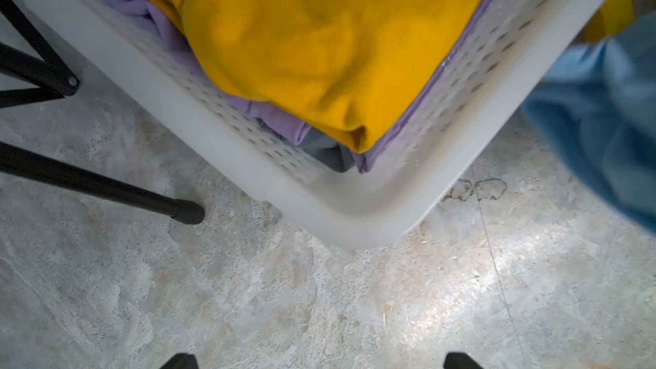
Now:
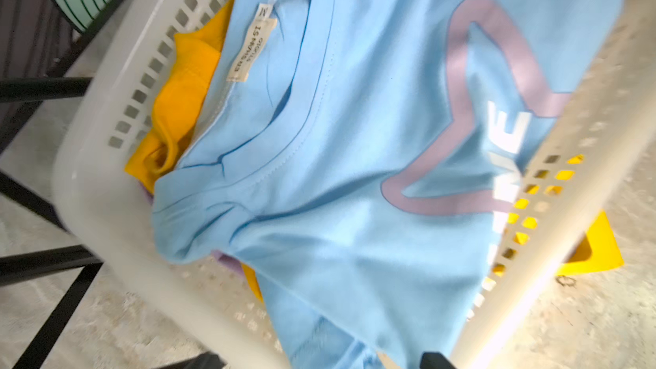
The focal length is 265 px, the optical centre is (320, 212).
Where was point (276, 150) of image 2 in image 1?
out of view
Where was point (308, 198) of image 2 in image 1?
out of view
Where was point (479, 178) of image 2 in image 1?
out of view
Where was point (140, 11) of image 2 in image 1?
out of view
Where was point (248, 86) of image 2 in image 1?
out of view
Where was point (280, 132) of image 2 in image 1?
out of view
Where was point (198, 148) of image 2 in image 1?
out of view
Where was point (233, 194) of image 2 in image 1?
out of view
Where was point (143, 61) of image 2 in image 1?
out of view
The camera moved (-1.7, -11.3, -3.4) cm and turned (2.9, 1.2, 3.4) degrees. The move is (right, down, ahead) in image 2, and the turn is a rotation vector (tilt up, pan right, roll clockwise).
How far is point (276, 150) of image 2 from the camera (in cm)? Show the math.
In image 1: out of view, so can't triangulate
Depth by eye ≈ 16.3 cm
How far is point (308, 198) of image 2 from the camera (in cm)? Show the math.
In image 1: out of view, so can't triangulate
Depth by eye ≈ 16.9 cm
